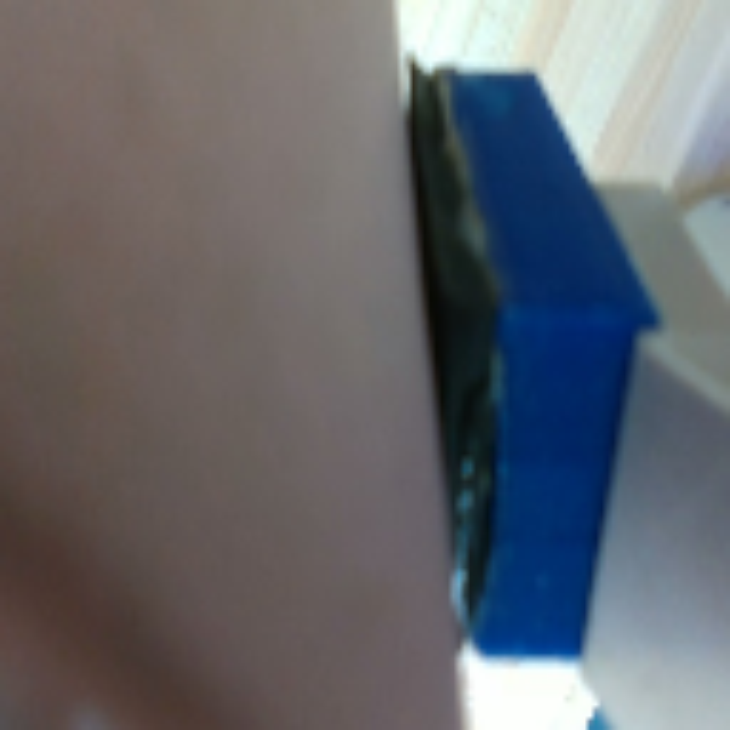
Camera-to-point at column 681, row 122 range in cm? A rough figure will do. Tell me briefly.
Looks like 61 centimeters.

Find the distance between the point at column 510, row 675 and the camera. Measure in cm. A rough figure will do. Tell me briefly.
Maybe 83 centimeters.

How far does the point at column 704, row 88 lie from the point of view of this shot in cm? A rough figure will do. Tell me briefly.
Maybe 61 centimeters.

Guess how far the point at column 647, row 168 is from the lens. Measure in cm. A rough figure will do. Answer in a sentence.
The camera is 63 centimeters from the point at column 647, row 168.

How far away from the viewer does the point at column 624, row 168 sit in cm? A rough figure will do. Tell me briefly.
Somewhere near 62 centimeters.

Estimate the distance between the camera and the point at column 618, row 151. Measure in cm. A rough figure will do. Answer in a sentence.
The camera is 62 centimeters from the point at column 618, row 151.

